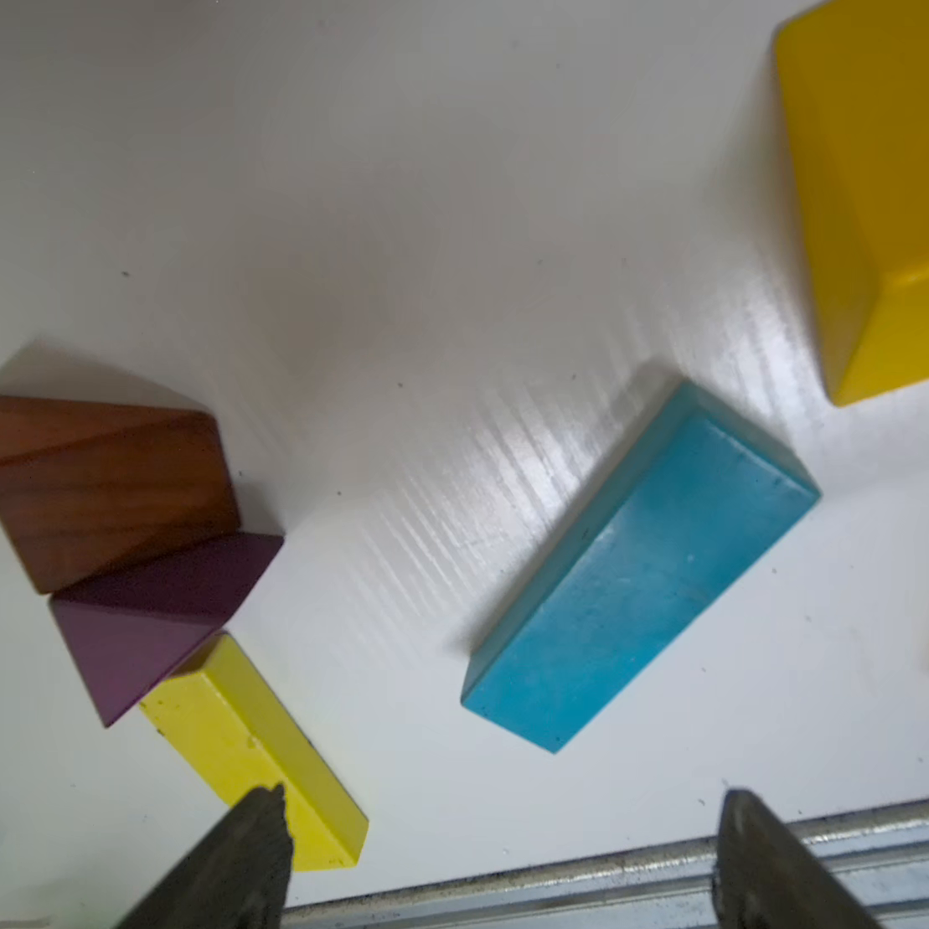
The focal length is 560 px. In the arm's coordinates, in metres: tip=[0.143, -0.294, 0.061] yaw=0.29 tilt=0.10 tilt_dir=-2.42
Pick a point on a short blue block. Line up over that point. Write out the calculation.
Short blue block: pixel (706, 490)
Spot straight below the gripper: (517, 648)
Gap right in the image ≈ 0.034 m
Gap up in the image ≈ 0.042 m
Image right, in the arm's axes = (cos(yaw), sin(yaw)) = (cos(0.29), sin(0.29)) = (0.958, 0.286)
Image up, in the arm's axes = (-sin(yaw), cos(yaw)) = (-0.286, 0.958)
Move = gap right × image right + gap up × image up = 0.034 × (0.958, 0.286) + 0.042 × (-0.286, 0.958) = (0.021, 0.050) m
New position = tip + move = (0.143, -0.294) + (0.021, 0.050) = (0.164, -0.244) m
Length of the move = √(0.021² + 0.050²) = 0.054 m
Lined up to begin with (within 0.02 m)? 0.054 ≥ 0.02, so no
